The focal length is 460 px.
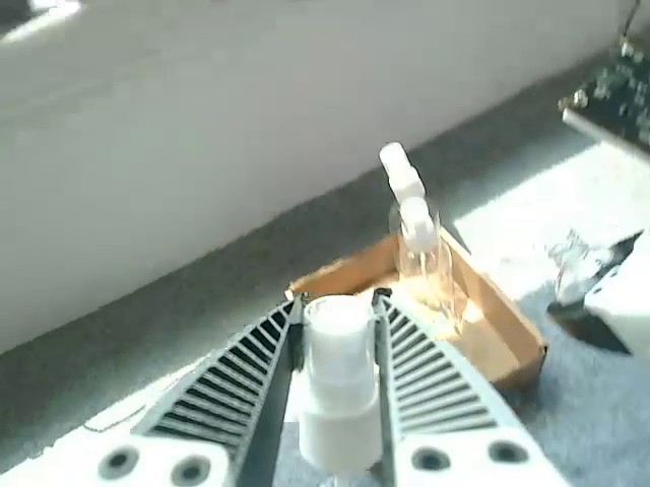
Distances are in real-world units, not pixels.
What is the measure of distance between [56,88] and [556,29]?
542 millimetres

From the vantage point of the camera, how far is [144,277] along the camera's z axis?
20.03 inches

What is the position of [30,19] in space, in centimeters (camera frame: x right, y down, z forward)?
(-19.6, -14.9, 30.6)

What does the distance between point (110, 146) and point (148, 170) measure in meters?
0.041

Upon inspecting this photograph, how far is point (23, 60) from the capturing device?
0.324 metres

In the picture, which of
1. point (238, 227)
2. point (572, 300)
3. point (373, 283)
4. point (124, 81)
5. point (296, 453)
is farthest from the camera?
point (238, 227)

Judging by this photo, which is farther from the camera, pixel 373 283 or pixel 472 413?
pixel 373 283

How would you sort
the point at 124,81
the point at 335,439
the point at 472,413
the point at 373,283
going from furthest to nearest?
the point at 373,283 → the point at 124,81 → the point at 335,439 → the point at 472,413

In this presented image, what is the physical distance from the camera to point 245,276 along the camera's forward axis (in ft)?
1.605

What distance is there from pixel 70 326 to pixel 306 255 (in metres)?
0.266

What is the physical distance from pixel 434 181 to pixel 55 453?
0.454m

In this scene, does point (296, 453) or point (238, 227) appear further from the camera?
point (238, 227)

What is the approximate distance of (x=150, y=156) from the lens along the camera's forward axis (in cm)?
43.1

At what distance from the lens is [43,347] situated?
1.593ft

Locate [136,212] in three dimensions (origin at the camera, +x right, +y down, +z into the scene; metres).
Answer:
(-0.187, -0.030, 0.459)

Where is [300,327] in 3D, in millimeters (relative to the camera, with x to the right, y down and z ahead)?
(-7, 23, 127)

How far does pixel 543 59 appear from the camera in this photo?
574 millimetres

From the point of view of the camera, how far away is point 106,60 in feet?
1.190

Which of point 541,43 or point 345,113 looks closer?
point 345,113

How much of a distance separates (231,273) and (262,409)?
1.358ft

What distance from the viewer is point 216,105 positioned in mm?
427

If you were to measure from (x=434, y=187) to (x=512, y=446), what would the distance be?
455mm

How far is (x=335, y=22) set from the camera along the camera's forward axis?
0.429 m
